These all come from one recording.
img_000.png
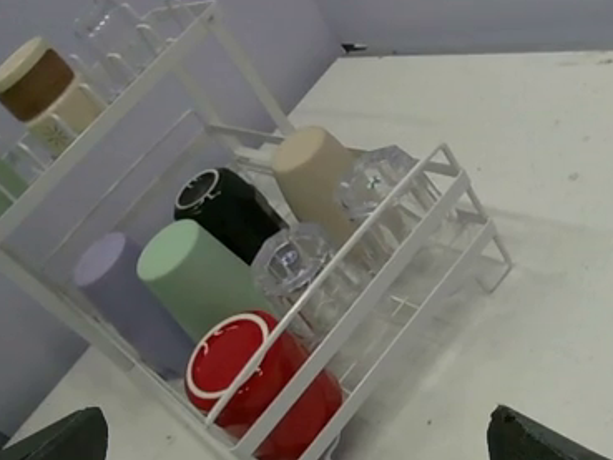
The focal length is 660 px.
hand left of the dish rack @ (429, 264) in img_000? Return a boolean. true
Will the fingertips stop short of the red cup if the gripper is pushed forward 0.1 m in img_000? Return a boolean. true
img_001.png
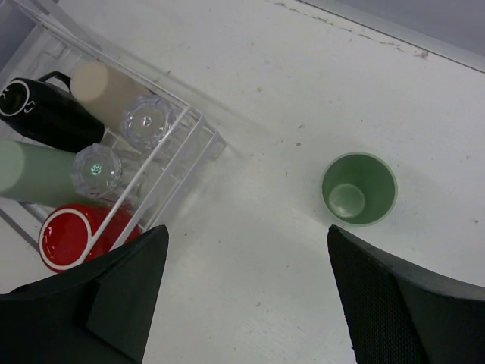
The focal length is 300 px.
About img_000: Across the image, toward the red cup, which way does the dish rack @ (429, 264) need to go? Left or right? left
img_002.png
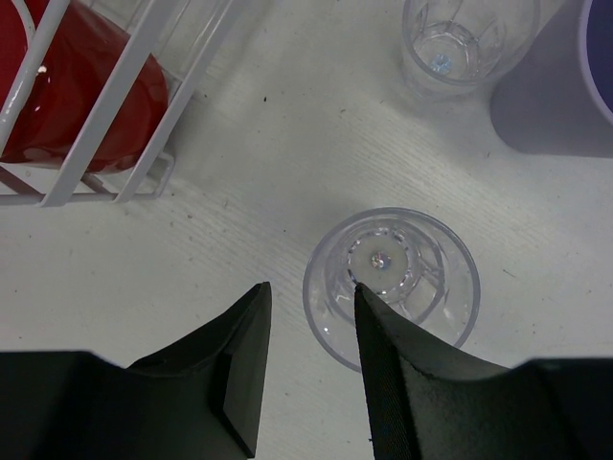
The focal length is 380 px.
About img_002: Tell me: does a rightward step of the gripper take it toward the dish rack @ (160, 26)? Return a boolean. false
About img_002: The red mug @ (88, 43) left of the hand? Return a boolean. true
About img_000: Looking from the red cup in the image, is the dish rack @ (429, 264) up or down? up
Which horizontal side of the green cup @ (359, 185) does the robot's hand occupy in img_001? left
